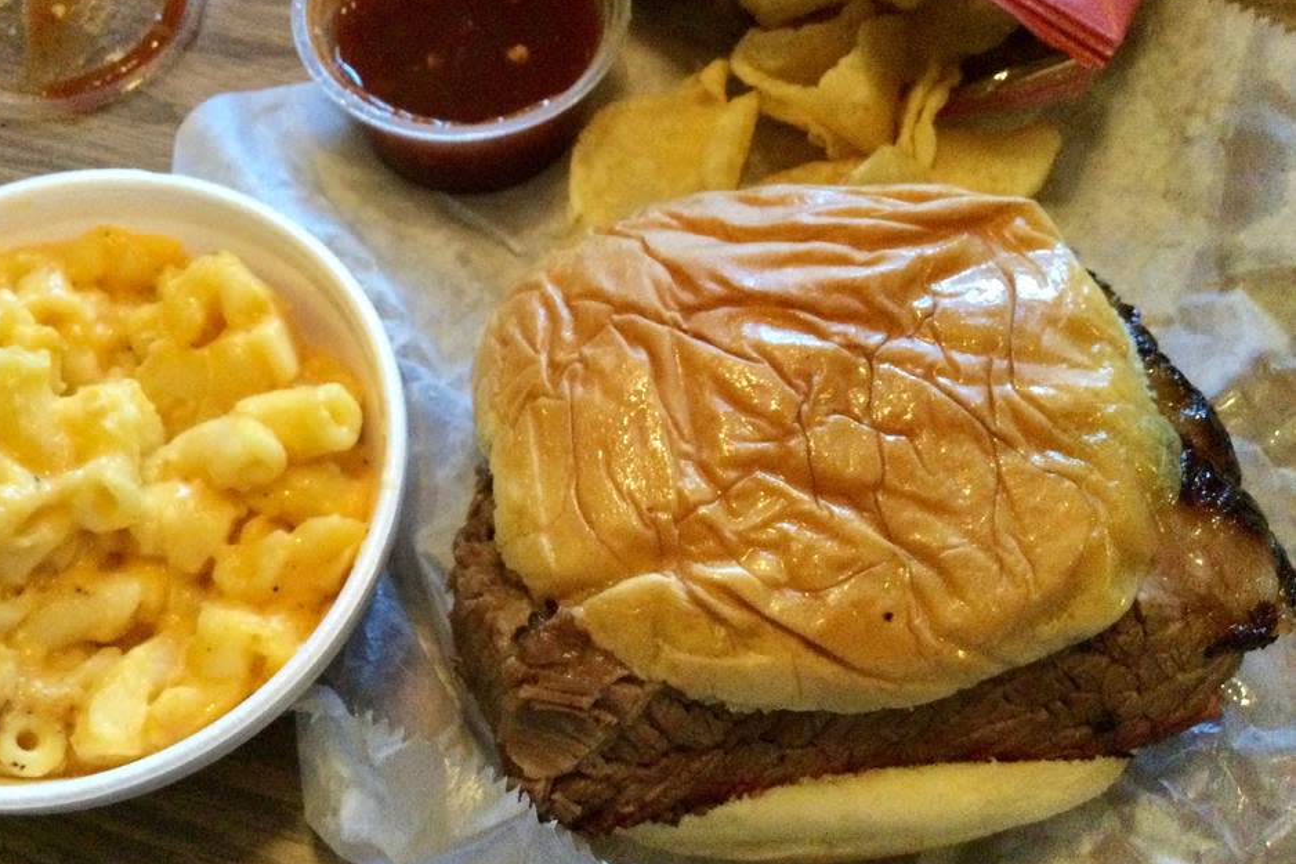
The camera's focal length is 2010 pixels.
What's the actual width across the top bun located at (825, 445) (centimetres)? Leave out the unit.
10.5
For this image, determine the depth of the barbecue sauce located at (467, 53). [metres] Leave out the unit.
0.392
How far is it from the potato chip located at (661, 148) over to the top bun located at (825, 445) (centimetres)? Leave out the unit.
10.2
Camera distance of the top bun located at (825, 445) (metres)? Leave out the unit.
0.300
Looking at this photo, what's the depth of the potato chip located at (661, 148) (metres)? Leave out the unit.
0.384
